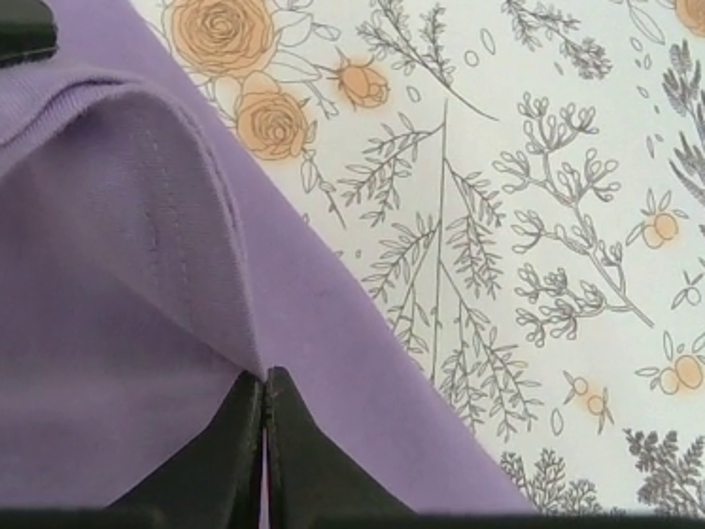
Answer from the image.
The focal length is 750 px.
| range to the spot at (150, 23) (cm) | 26.3 |
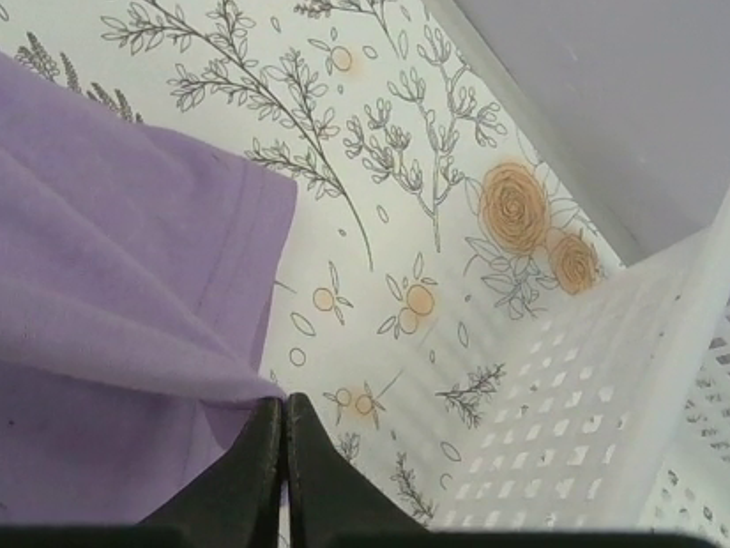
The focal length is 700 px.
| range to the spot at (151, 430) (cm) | 18.7 |
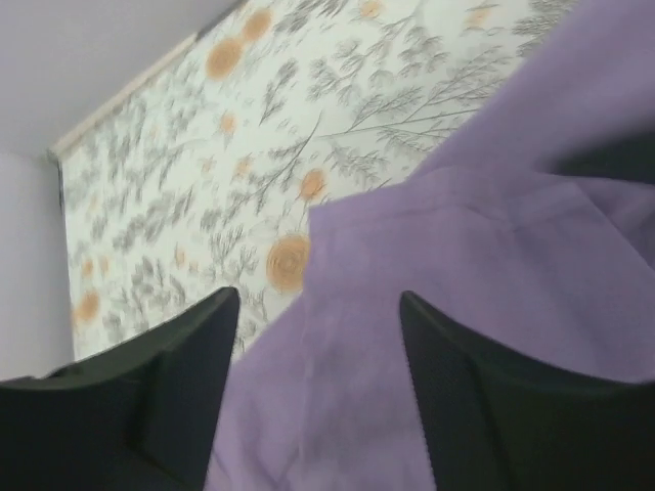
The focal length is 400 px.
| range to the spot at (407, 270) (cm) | 22.7 |
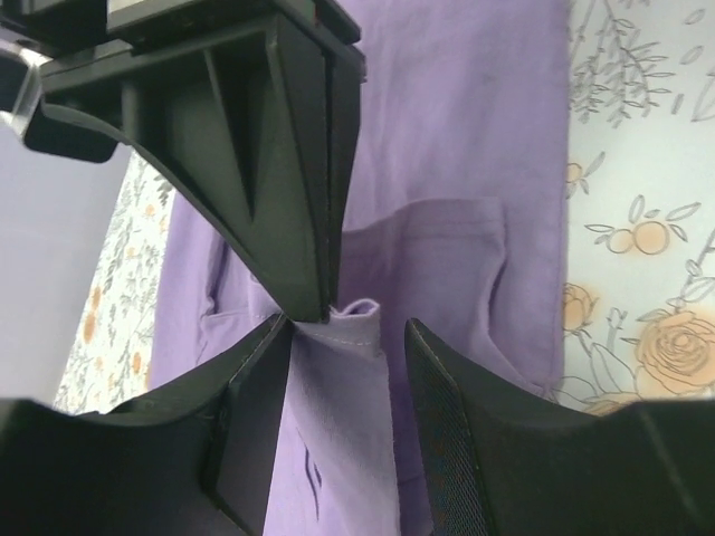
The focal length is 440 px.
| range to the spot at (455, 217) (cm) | 22.1 |
